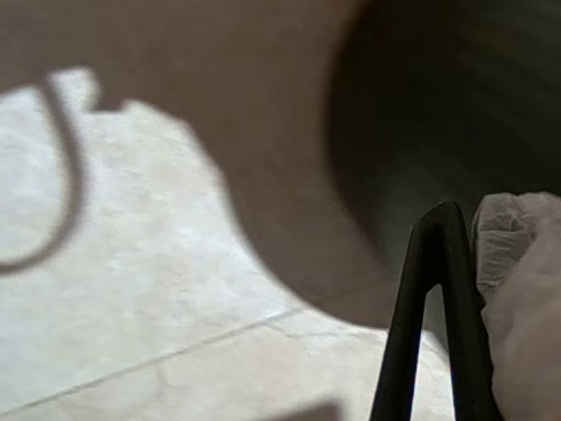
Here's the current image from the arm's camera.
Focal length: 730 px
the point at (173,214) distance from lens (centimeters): 35.9
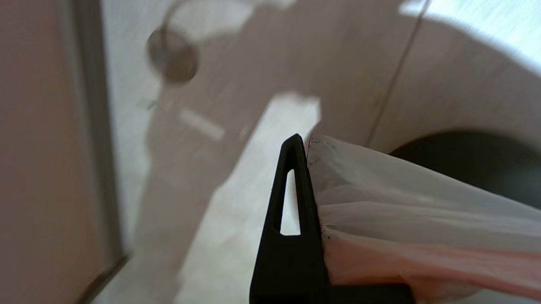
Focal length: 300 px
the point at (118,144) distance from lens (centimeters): 35.9
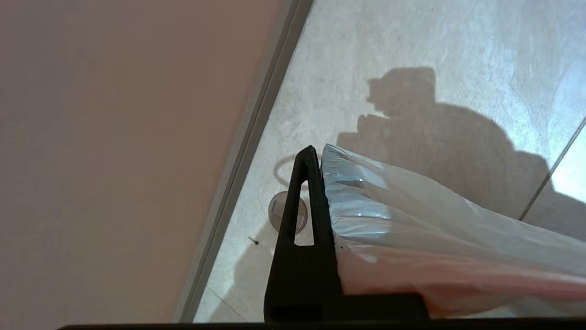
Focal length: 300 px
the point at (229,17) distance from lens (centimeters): 30.3
